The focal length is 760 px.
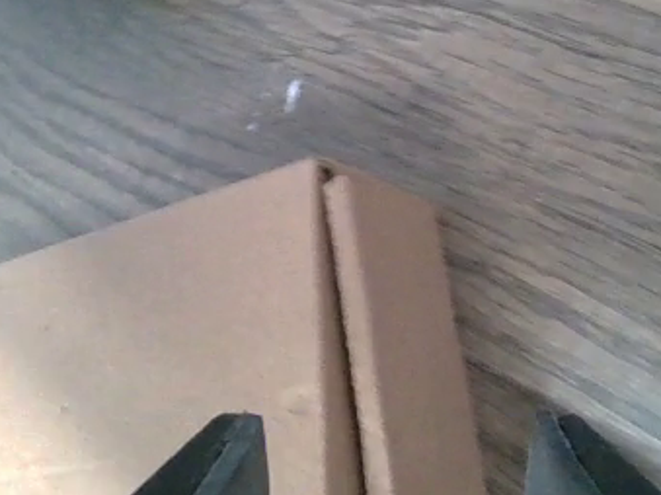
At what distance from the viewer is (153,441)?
17.9cm

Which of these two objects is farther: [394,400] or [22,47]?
[22,47]

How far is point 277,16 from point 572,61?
10.3 centimetres

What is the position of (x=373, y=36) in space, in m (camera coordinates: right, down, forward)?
(0.013, -0.065, 0.228)

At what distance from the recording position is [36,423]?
0.202 meters

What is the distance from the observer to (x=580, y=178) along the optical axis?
190mm

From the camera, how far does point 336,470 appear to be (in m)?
0.154

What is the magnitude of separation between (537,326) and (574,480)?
0.124m

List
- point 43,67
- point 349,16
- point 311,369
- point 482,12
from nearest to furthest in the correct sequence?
point 311,369 → point 482,12 → point 349,16 → point 43,67

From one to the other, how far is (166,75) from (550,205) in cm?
15.1

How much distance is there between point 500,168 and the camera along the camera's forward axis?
0.202 meters

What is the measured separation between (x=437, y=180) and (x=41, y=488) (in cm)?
12.8

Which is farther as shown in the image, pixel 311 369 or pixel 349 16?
pixel 349 16

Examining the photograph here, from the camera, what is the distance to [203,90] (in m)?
0.264

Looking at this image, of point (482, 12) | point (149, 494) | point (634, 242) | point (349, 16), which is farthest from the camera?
point (349, 16)

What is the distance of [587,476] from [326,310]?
3.69 inches

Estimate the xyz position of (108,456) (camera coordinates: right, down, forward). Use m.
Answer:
(-0.051, 0.048, 0.186)

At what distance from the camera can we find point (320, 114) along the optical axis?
0.774 feet

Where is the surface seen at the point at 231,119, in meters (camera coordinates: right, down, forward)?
(-0.033, -0.043, 0.256)

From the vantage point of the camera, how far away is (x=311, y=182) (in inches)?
6.70

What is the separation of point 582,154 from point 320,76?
8.8cm

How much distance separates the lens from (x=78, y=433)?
0.193 meters

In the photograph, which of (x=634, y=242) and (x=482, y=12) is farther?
(x=482, y=12)
